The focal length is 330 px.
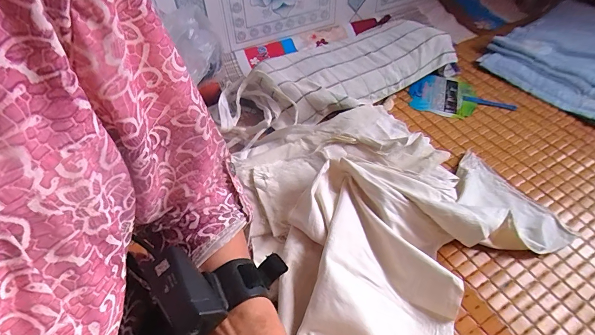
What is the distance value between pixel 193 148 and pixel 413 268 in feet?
1.264

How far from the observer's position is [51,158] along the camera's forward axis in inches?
6.08

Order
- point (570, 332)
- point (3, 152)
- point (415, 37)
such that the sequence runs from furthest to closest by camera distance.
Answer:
point (415, 37)
point (570, 332)
point (3, 152)

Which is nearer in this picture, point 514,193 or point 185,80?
point 185,80

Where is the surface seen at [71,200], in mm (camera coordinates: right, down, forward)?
(-113, 16, 167)

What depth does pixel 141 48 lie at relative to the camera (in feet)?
0.663

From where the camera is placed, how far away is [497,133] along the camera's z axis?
30.45 inches

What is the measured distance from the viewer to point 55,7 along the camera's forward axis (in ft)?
0.469

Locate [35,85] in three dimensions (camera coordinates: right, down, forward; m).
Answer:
(-0.113, -0.035, 0.144)

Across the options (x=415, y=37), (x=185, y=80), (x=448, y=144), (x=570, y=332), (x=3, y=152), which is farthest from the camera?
(x=415, y=37)

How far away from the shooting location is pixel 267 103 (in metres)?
0.738

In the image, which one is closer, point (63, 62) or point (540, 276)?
point (63, 62)

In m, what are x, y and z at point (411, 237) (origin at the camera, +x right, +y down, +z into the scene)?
(0.185, 0.114, 0.543)

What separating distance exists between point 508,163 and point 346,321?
0.530 m

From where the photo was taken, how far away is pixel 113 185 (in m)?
0.201

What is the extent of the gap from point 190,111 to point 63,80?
10.5 centimetres

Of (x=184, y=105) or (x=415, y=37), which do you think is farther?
(x=415, y=37)

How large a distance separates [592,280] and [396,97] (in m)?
0.525

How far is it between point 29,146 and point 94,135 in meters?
0.028

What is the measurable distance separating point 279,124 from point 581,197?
2.050ft

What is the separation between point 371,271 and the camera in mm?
491

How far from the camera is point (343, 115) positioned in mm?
695

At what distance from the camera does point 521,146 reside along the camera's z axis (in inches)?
29.60
